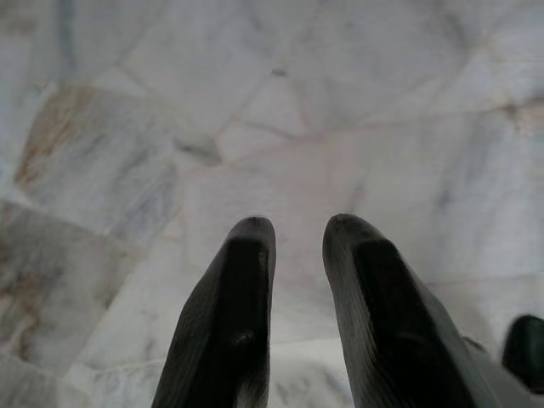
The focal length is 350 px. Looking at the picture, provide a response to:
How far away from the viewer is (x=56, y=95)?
88.9cm

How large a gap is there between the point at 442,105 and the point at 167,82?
63.8 centimetres

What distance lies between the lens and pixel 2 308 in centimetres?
86.6

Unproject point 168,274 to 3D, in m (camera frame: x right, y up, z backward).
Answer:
(-0.239, -0.162, -0.780)

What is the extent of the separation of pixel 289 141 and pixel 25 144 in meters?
0.69

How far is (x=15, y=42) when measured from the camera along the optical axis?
929 mm

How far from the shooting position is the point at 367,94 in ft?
2.50

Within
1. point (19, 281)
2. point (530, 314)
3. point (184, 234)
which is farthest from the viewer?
point (19, 281)

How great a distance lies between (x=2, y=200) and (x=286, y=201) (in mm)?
747

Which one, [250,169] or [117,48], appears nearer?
[250,169]

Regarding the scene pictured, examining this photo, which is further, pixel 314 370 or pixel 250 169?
pixel 250 169

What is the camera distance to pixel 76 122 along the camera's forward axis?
872 millimetres

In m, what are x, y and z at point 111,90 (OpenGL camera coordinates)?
(-0.411, 0.285, -0.867)

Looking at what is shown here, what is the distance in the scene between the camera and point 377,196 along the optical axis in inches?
27.47

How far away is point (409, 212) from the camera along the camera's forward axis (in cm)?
68.1

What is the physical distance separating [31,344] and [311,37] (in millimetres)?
1014

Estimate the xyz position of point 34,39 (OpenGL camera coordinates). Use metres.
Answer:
(-0.643, 0.439, -0.920)

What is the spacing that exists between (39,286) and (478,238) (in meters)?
1.01

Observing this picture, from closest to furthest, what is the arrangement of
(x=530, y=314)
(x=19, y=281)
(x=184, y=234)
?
(x=530, y=314) < (x=184, y=234) < (x=19, y=281)

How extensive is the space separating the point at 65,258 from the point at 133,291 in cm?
20.5

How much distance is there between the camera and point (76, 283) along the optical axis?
0.84m

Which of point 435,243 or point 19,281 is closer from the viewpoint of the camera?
point 435,243

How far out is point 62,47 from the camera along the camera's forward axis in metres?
0.90
